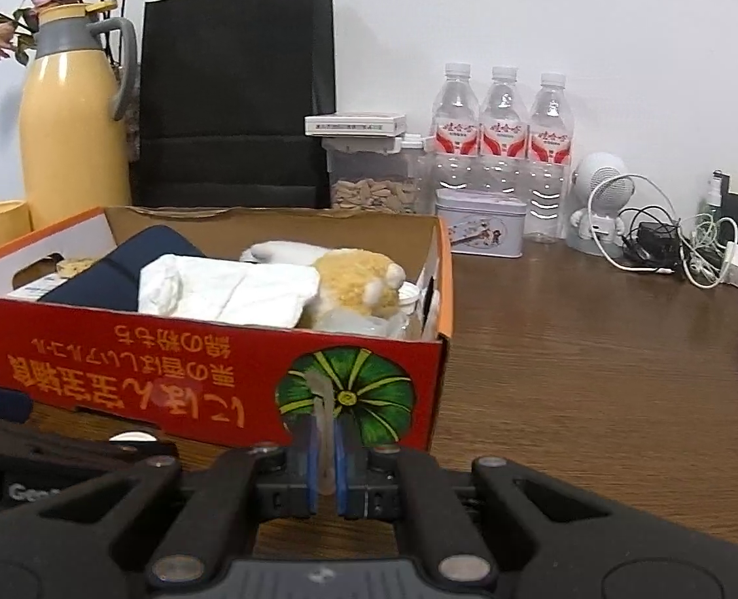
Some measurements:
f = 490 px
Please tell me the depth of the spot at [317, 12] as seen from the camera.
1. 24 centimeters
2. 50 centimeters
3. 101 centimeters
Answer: 2
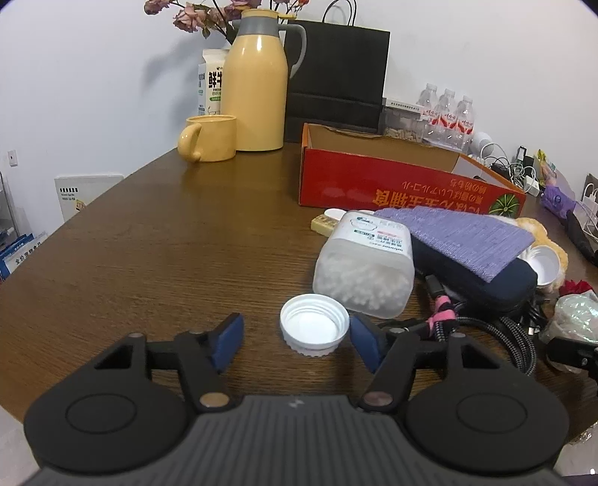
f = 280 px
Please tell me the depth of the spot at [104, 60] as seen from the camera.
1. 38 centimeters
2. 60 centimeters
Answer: 2
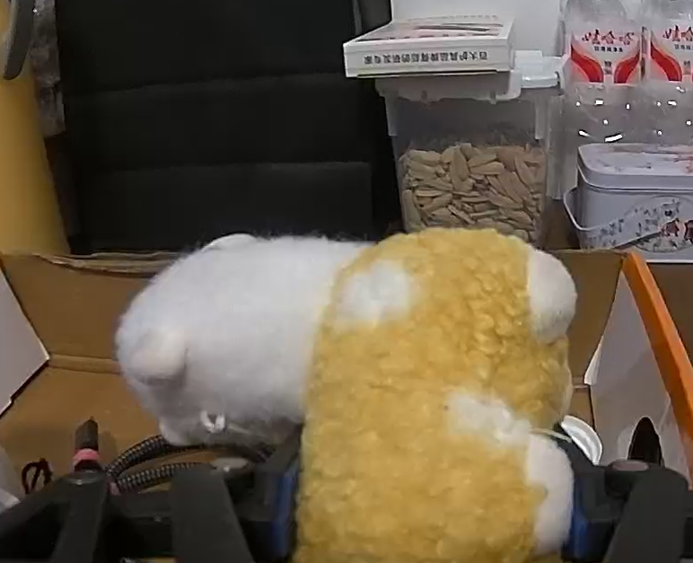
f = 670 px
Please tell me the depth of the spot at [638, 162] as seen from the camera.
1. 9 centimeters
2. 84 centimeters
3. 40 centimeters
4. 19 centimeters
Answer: 3
